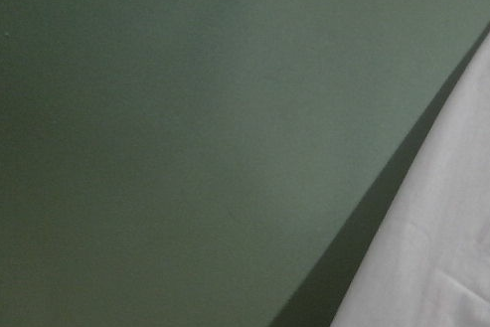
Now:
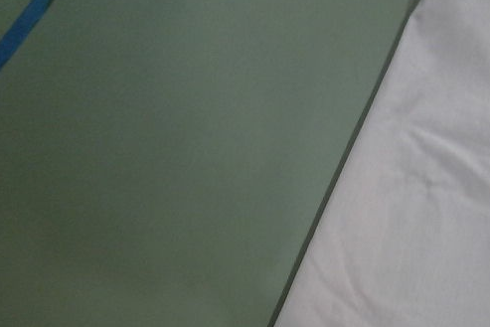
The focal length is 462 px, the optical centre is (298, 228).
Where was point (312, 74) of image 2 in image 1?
[383, 5]
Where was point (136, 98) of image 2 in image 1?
[164, 14]
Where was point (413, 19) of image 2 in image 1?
out of view
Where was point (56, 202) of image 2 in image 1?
[52, 131]
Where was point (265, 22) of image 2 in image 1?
out of view
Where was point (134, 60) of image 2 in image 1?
out of view
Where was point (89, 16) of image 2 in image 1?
out of view
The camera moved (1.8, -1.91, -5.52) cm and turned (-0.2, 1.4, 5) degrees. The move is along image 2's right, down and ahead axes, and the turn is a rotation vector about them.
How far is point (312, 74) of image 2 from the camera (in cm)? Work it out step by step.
Same point in image 1: (383, 5)
Lens distortion: small
Corrected for the turn = (383, 5) rotated by (0.2, -1.4, -5) degrees = (352, -2)
Disparity in y = -2 − 74 = -76 px
Pixels from centre = -2 − 228 = -230 px
Depth = (focal length × move down − pixels from centre × move ahead) ÷ disparity = (462 × (-1.91) − (-230) × (-5.52)) ÷ (-76) = (-882.42 − 1269.6) ÷ (-76) = -2152.02 ÷ (-76) = 28.3 cm
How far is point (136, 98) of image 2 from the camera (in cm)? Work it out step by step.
Same point in image 1: (164, 14)
Lens distortion: small
Corrected for the turn = (164, 14) rotated by (0.2, -1.4, -5) degrees = (133, 23)
Disparity in y = 23 − 98 = -75 px
Pixels from centre = 23 − 228 = -205 px
Depth = (focal length × move down − pixels from centre × move ahead) ÷ disparity = (462 × (-1.91) − (-205) × (-5.52)) ÷ (-75) = (-882.42 − 1131.6) ÷ (-75) = -2014.02 ÷ (-75) = 26.9 cm
